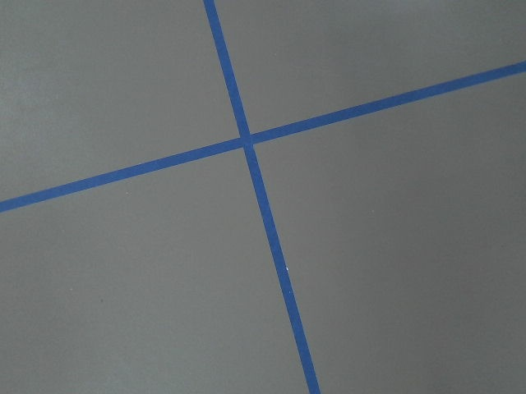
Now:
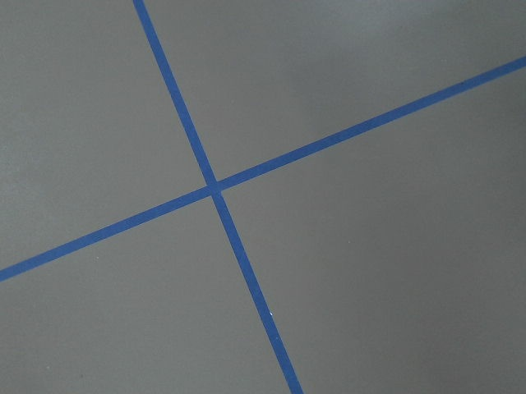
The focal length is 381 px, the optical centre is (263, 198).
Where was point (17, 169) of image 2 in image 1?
[57, 97]
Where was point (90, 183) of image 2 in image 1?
[127, 120]
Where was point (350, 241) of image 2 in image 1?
[373, 210]
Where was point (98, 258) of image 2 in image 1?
[127, 193]
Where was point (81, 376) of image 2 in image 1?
[101, 301]
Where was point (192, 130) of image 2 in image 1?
[232, 79]
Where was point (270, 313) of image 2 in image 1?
[286, 267]
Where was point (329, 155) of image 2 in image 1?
[365, 122]
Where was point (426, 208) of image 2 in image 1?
[453, 188]
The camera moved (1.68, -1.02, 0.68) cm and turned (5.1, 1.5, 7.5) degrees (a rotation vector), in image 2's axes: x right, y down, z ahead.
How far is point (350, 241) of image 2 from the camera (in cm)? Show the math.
Match in image 1: (373, 210)
Lens distortion: small
With the camera's turn undone = (373, 210) rotated by (-5.1, -1.5, -7.5) degrees = (366, 230)
Disparity in x = 366 − 350 = 16 px
Pixels from centre = 366 − 263 = 103 px
Depth = (focal length × move right − pixels from centre × move ahead) ÷ disparity = (381 × 1.68 − 103 × 0.68) ÷ 16 = (640.08 − 70.04) ÷ 16 = 570.04 ÷ 16 = 35.6 cm
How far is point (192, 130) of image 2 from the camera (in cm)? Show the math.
Match in image 1: (232, 79)
Lens distortion: small
With the camera's turn undone = (232, 79) rotated by (-5.1, -1.5, -7.5) degrees = (210, 120)
Disparity in x = 210 − 192 = 18 px
Pixels from centre = 210 − 263 = -53 px
Depth = (focal length × move right − pixels from centre × move ahead) ÷ disparity = (381 × 1.68 − (-53) × 0.68) ÷ 18 = (640.08 − (-36.04)) ÷ 18 = 676.12 ÷ 18 = 37.6 cm
